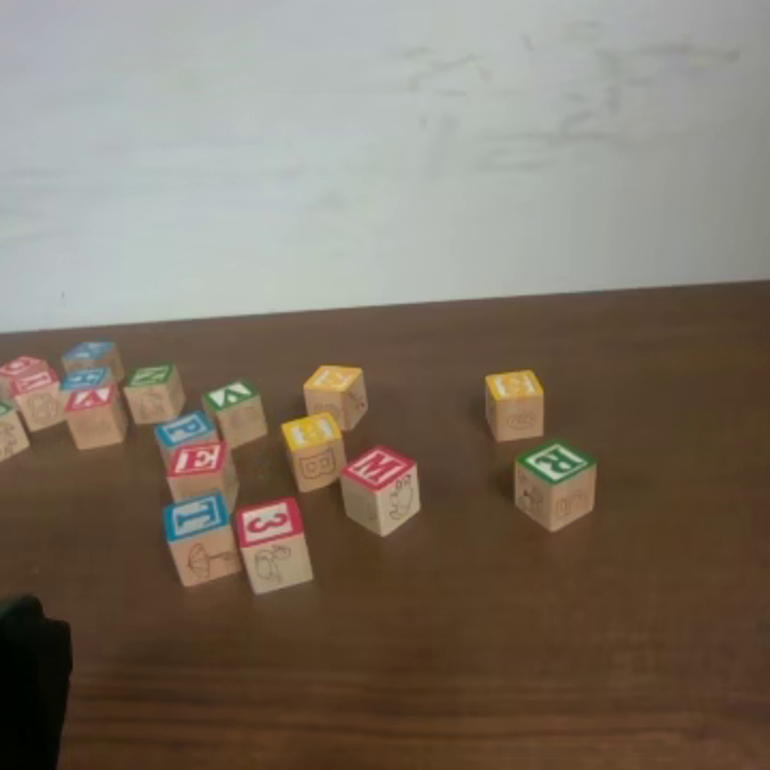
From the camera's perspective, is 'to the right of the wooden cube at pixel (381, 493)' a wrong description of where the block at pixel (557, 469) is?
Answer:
No.
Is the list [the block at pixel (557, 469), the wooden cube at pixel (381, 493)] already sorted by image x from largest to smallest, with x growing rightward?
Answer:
Yes.
